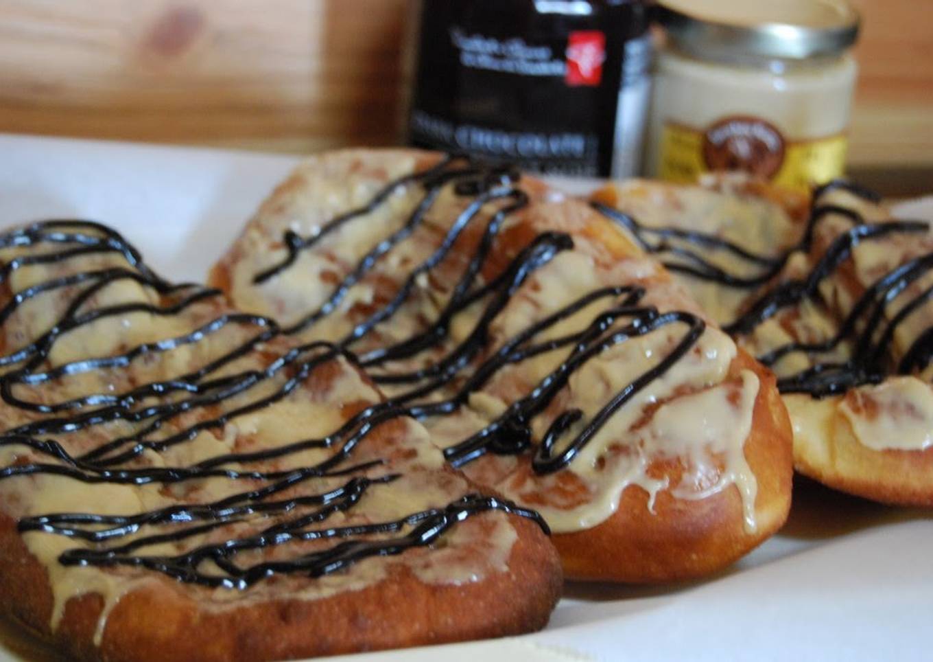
> How far is the jar label @ column 750, row 152 from me, looking through this camera? Report lengths in centimeters.
Around 57.0 centimetres.
> How far is the stacked pastry @ column 529, row 356 from me, looking through this camera? Report lengths in centimeters.
Around 45.6 centimetres.
> How far is it from the stacked pastry @ column 529, row 356 over to the jar label @ column 750, row 152? Report lengths in centimeters.
Around 15.3 centimetres.
